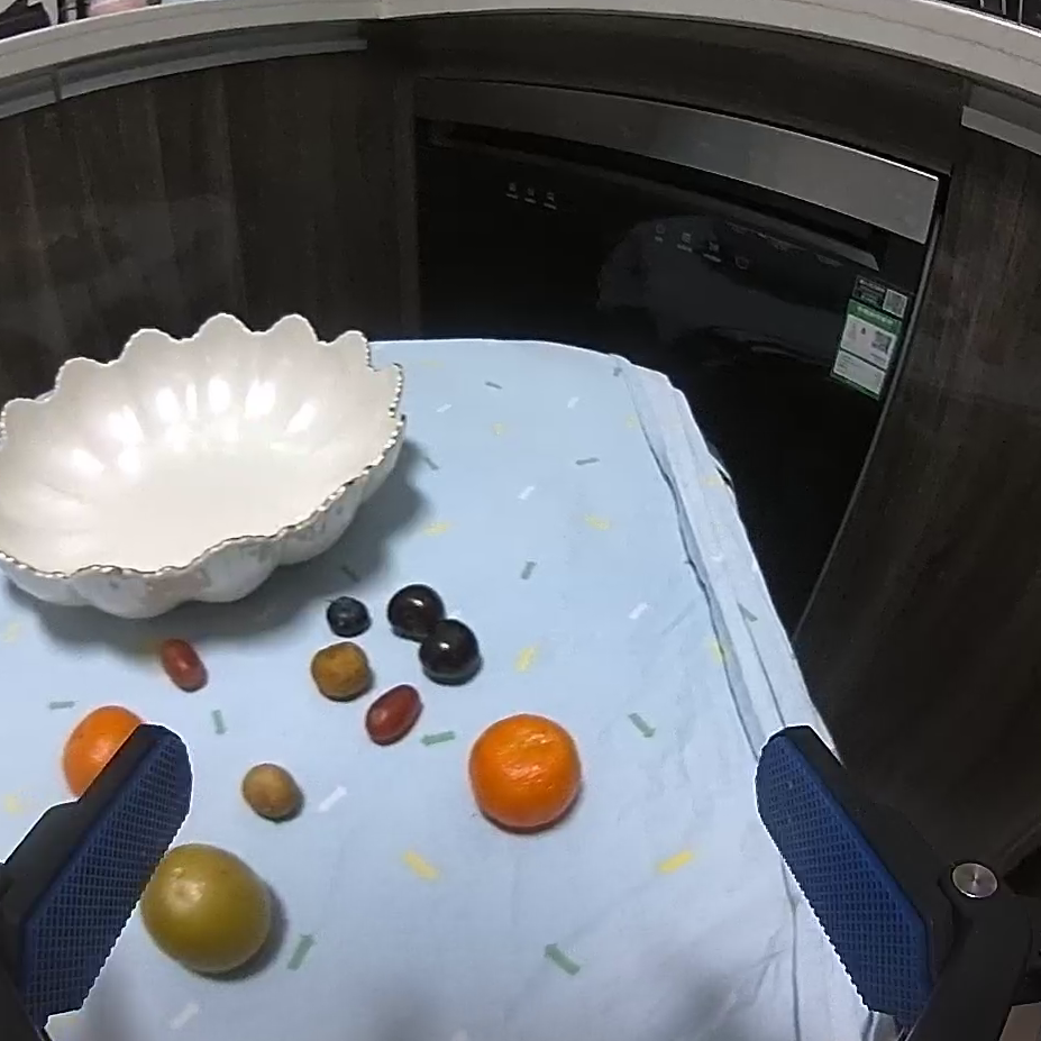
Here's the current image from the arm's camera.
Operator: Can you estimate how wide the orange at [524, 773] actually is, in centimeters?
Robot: It measures about 4.4 cm.
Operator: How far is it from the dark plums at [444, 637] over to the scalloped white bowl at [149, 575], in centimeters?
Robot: Straight line: 13.8 cm.
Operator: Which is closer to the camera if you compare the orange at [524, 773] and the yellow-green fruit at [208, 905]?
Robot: Should be the yellow-green fruit.
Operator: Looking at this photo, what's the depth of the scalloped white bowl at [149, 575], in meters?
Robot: Around 0.288 m.
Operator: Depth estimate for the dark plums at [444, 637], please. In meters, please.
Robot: About 0.313 m from the camera.
